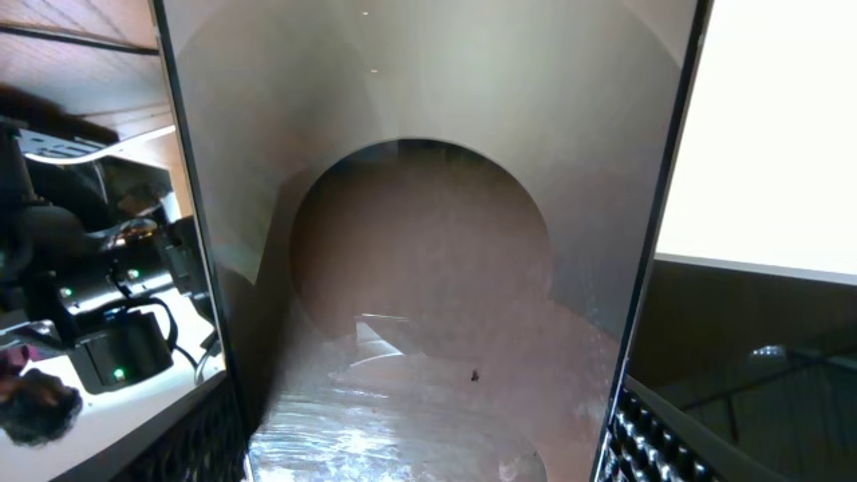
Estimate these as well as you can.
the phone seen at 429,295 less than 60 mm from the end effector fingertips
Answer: yep
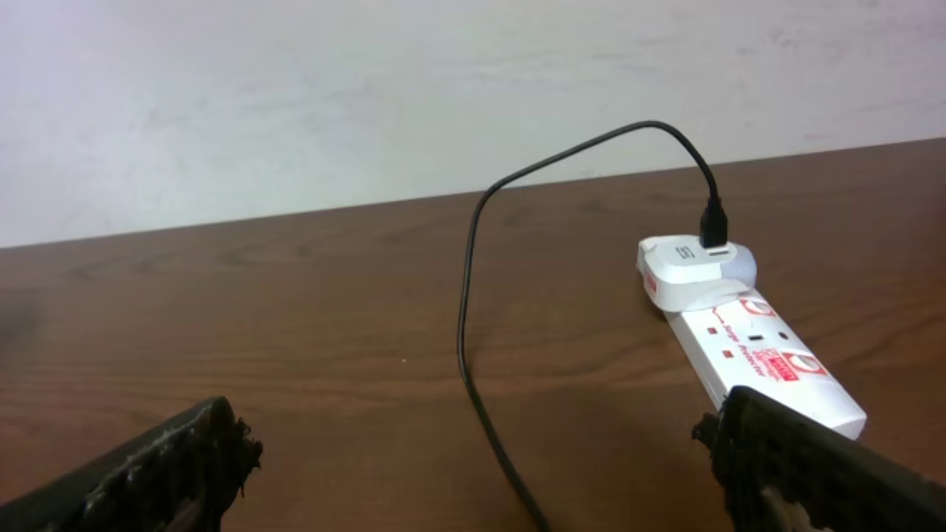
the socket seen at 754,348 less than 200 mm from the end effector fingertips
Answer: nope
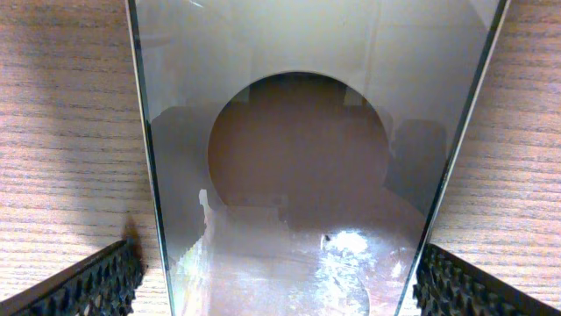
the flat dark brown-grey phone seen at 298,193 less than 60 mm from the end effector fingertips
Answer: yep
